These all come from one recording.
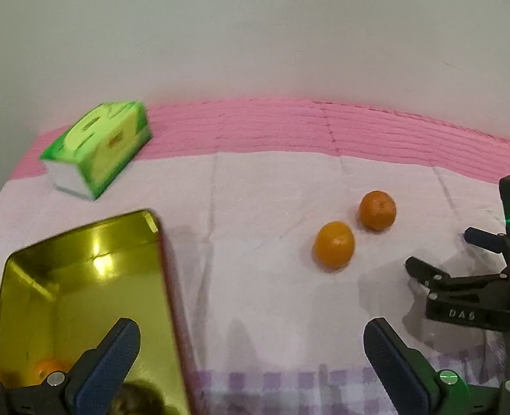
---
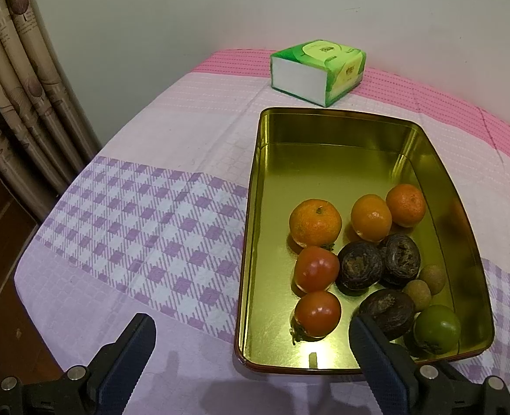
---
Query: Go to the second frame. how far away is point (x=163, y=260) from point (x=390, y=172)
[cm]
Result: 24
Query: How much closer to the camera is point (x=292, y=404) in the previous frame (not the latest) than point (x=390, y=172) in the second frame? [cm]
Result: 11
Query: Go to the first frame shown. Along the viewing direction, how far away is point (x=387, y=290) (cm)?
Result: 21
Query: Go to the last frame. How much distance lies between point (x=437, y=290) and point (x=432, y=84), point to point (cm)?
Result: 45
